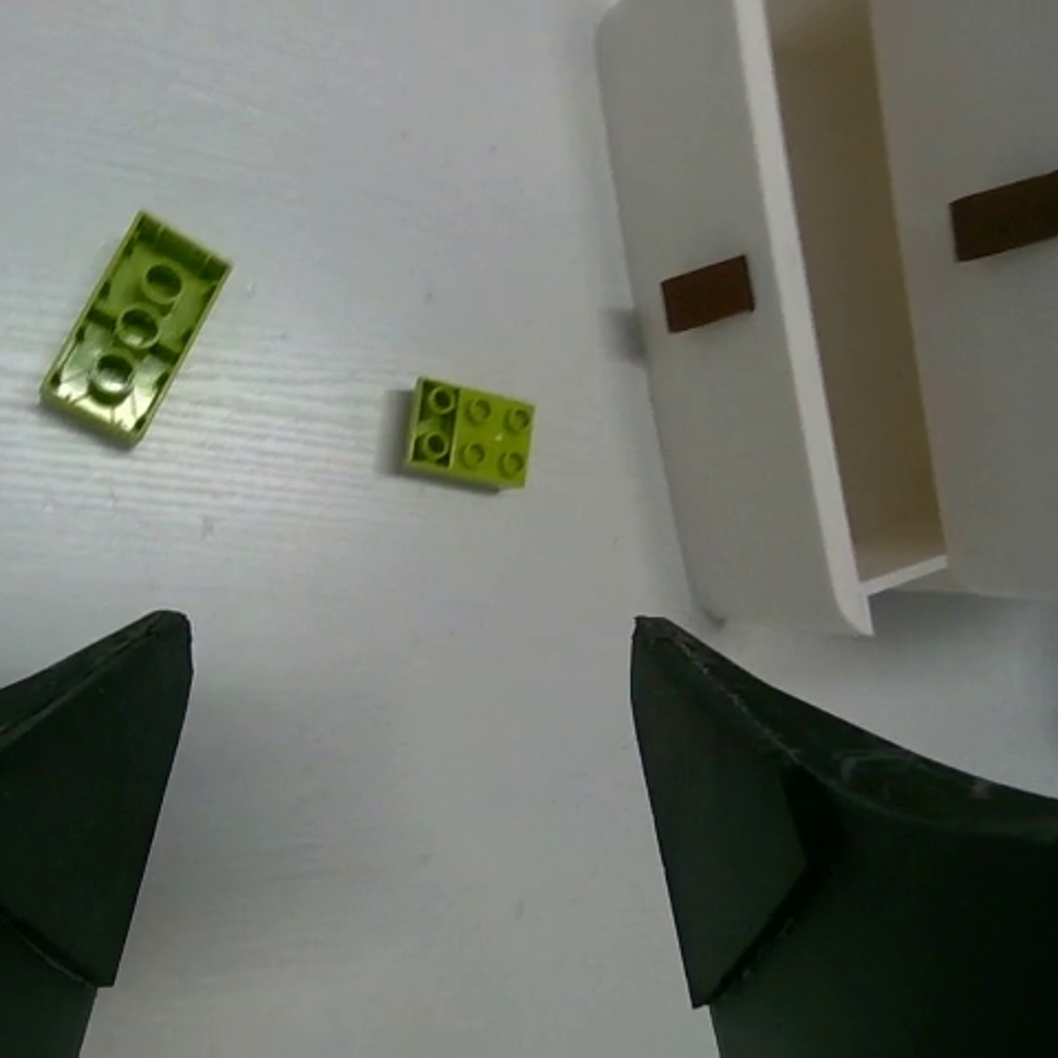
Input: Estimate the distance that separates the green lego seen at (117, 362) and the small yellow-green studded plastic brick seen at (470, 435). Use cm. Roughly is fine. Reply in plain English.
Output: Around 12 centimeters, point to point.
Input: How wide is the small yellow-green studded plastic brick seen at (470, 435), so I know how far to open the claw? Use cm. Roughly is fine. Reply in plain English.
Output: Roughly 3 centimeters.
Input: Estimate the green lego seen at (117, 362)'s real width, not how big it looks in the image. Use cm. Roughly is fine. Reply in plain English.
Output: 3 centimeters or so.
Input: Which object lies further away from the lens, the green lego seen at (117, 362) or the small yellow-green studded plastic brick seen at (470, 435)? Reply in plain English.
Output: The small yellow-green studded plastic brick is the farther one.
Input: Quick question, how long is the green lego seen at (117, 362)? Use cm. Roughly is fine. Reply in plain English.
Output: Approximately 6 centimeters.
